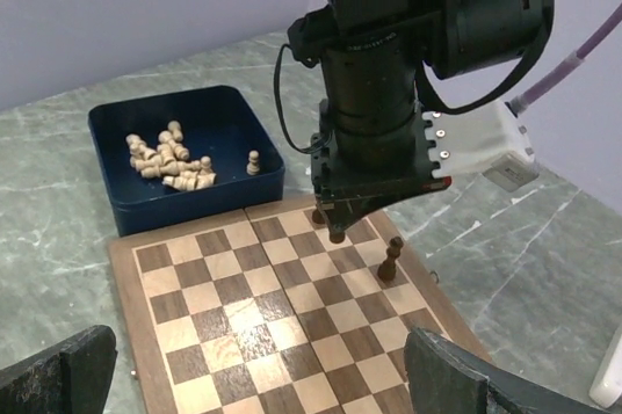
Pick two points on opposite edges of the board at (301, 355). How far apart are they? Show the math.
Real size ≈ 28.5 cm
Opposite edges: (143, 395), (459, 317)
Size in pixels = √((459 − 143)² + (395 − 317)²) = 325 px
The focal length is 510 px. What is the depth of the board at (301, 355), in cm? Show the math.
Distance from the camera = focal length × real size / size in pixels = 510 × 28.5 / 325 = 44.7 cm
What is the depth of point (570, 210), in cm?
60.3
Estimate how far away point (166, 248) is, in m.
0.495
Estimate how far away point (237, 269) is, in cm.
48.2
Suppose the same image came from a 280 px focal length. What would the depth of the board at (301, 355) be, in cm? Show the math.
Distance from the camera = focal length × real size / size in pixels = 280 × 28.5 / 325 = 24.6 cm
